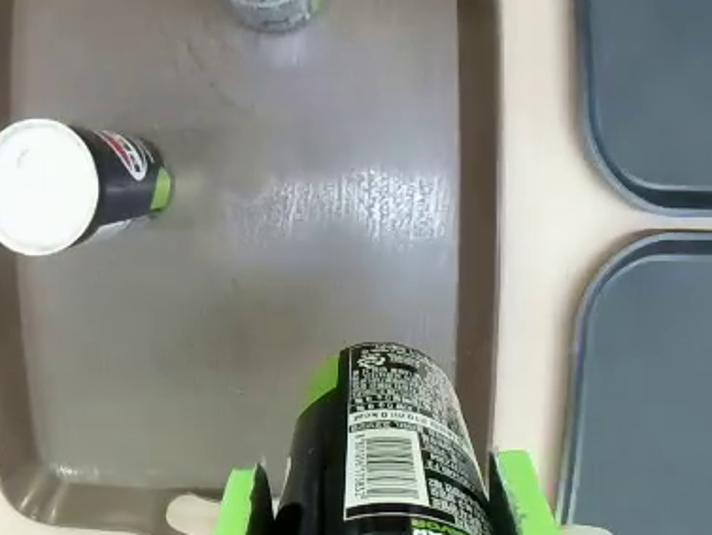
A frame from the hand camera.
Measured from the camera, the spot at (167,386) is 37.5cm away.
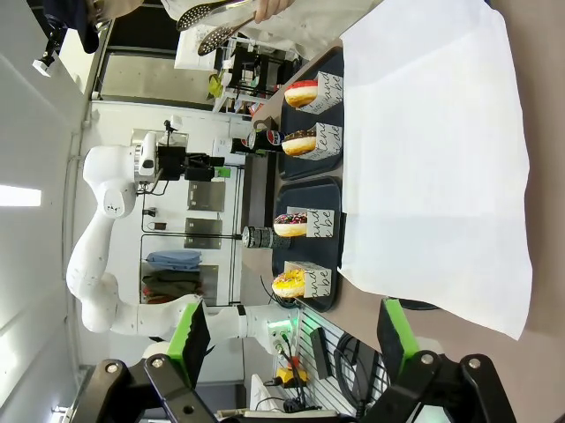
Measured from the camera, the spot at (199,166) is 69.3cm away.
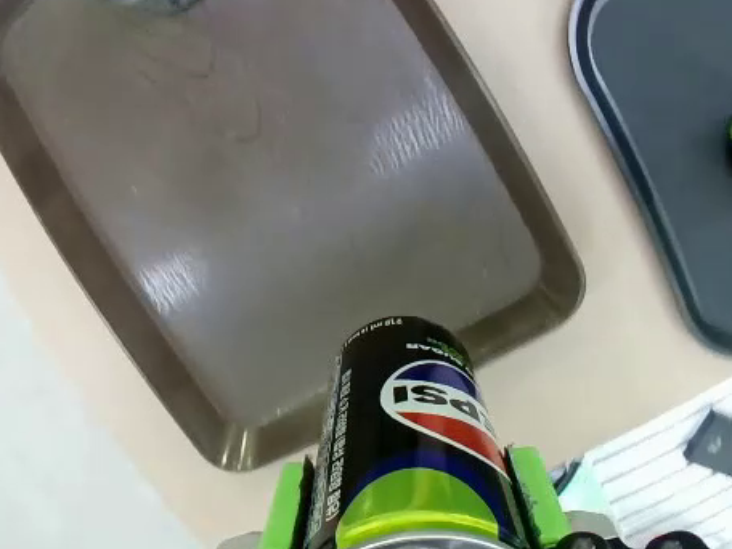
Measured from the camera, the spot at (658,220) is 32.1cm away.
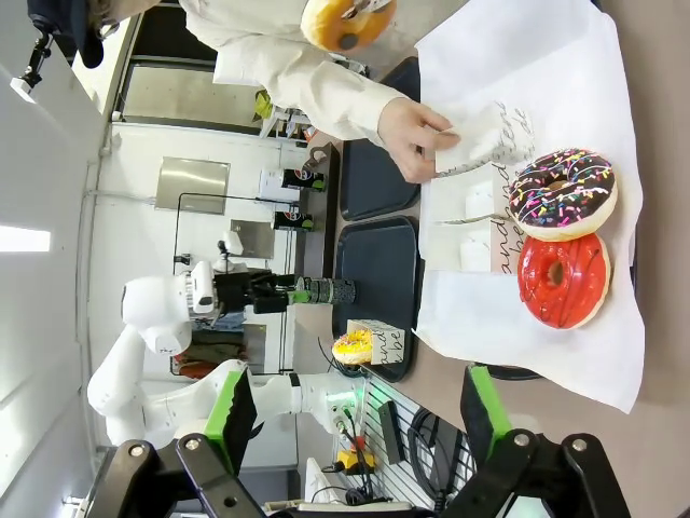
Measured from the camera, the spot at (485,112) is 36.4cm away.
